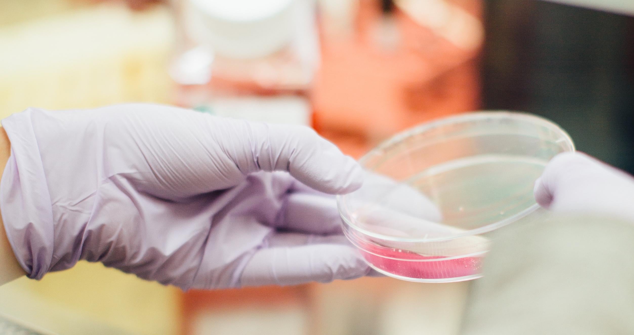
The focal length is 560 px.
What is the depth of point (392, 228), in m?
0.197
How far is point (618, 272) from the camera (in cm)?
12.0
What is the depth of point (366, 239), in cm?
17.6
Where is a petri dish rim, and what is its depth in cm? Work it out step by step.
Position in the image: (443, 123)
Edge pixels: (340, 214), (557, 125)
Size in the image = sqrt((557 - 340)**2 + (214 - 125)**2) = 235 px
Physical size ~ 9.3 cm
Distance from the camera = focal length * physical size / size in the image = 560 * 9.3 / 235 = 22.2 cm
